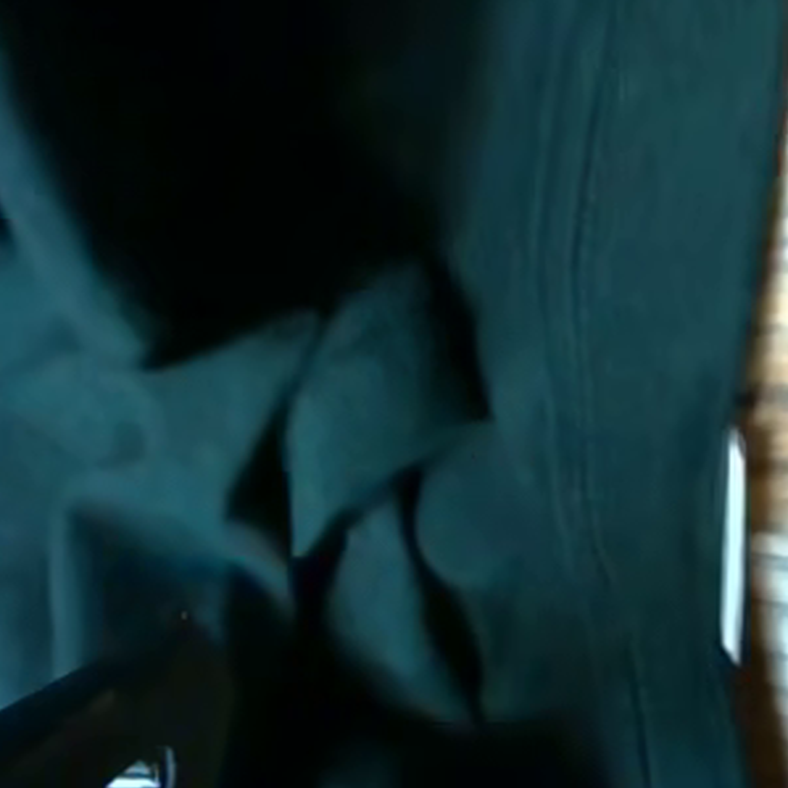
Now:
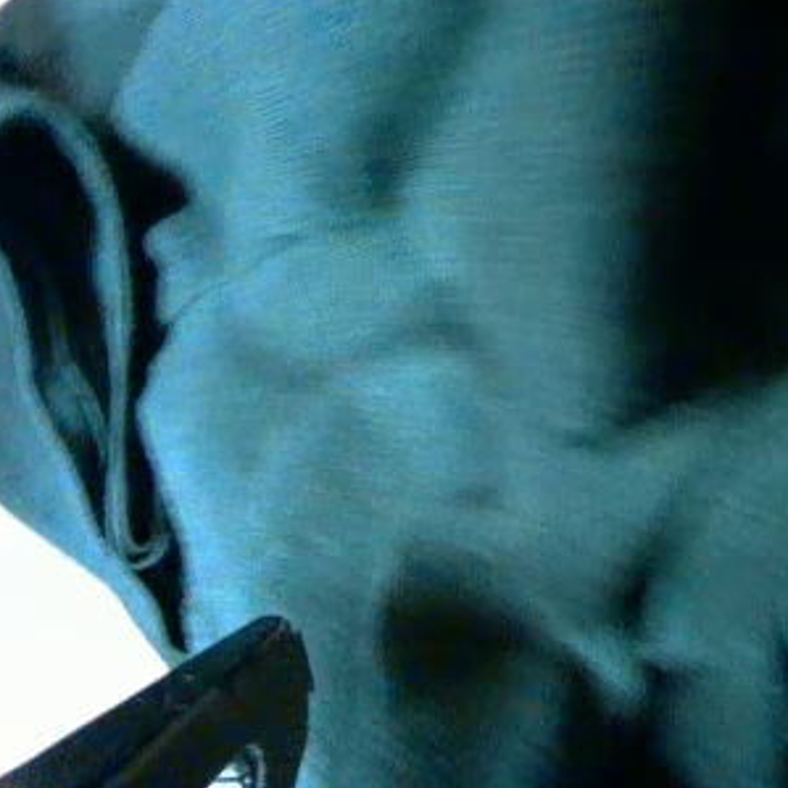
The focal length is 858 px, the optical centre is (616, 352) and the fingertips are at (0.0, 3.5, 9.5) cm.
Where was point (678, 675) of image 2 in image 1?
[322, 558]
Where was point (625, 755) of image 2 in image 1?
[298, 642]
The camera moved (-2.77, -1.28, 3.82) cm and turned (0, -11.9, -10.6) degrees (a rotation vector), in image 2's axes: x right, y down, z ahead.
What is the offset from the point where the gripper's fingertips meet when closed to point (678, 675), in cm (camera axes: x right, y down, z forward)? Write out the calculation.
Same point in image 1: (322, 558)
Lens distortion: small
Without the rotation = (322, 558) rotated by (0, 11.9, 10.6) degrees = (479, 509)
Parallax in x = 479 - 678 = -199 px
Pixels from centre = 479 - 616 = -137 px
Depth = (focal length × move right - pixels from centre × move ahead) / parallax = (858 × (-2.77) - (-137) × 3.82) / (-199) = (-2376.66 - (-523.34)) / (-199) = -1853.32 / (-199) = 9.3 cm
Right of the camera = (x - centre x) × depth / focal length = (678 - 616) × 9.3 / 858 = 0.7 cm
Down from the camera = (y - centre y) × depth / focal length = (675 - 352) × 9.3 / 858 = 3.5 cm
From the fingertips = (right, down, depth) - fingertips = (0.7, 3.5, 9.3) - (0.0, 3.5, 9.5) = (0.7, 0.0, -0.2) cm
Between the fingers? yes
